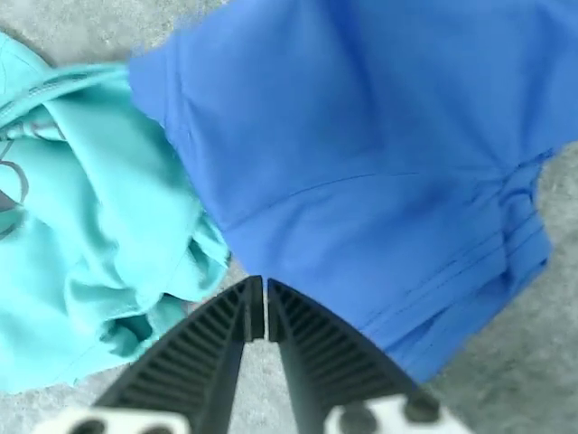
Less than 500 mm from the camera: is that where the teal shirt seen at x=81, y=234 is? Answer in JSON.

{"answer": true}

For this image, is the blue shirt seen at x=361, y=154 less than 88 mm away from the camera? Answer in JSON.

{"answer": false}

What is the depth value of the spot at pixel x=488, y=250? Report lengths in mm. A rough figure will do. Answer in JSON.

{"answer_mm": 195}

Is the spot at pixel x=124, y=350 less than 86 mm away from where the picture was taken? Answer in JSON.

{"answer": false}

